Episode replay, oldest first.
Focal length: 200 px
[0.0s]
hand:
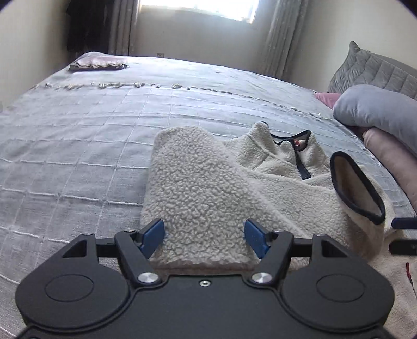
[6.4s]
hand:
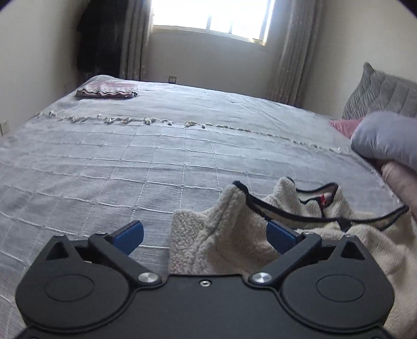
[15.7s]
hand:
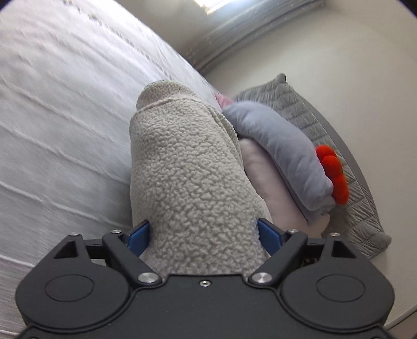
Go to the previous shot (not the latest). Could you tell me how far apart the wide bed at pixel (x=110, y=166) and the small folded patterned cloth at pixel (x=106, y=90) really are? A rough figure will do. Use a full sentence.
The direct distance between the wide bed at pixel (x=110, y=166) and the small folded patterned cloth at pixel (x=106, y=90) works out to 622 mm.
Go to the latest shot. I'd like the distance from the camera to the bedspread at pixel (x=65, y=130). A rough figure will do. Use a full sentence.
The camera is separated from the bedspread at pixel (x=65, y=130) by 196 mm.
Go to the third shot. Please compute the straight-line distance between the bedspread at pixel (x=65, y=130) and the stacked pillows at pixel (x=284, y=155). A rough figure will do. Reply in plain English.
Straight-line distance, the bedspread at pixel (x=65, y=130) to the stacked pillows at pixel (x=284, y=155): 766 mm.
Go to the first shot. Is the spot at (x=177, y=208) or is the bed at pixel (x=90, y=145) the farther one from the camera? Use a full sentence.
Depth comparison of the spot at (x=177, y=208) and the bed at pixel (x=90, y=145): the farther is the bed at pixel (x=90, y=145).
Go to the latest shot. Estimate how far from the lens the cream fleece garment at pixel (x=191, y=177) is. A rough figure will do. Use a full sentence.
Seen from the camera, the cream fleece garment at pixel (x=191, y=177) lies at a depth of 135 mm.
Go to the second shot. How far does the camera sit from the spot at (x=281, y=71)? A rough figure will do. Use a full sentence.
From the lens, the spot at (x=281, y=71) is about 1836 mm away.
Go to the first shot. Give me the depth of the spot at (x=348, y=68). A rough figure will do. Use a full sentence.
The range from the camera to the spot at (x=348, y=68) is 1126 mm.
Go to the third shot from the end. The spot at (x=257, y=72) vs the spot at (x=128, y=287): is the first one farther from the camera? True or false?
True
